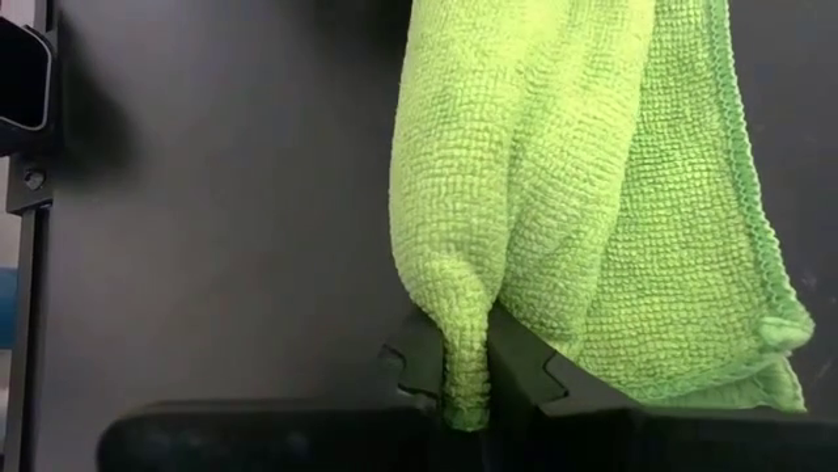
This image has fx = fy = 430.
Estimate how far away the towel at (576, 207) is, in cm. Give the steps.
True size ≈ 9.2 cm
Endpoints: (390, 218), (761, 197)
Size in the image = √((761 - 390)² + (218 - 197)²) = 372 px
Depth = focal length · true size / size in the image = 430 · 9.2 / 372 = 10.6 cm
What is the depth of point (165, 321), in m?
0.13
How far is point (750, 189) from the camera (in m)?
0.11
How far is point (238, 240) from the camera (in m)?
0.13
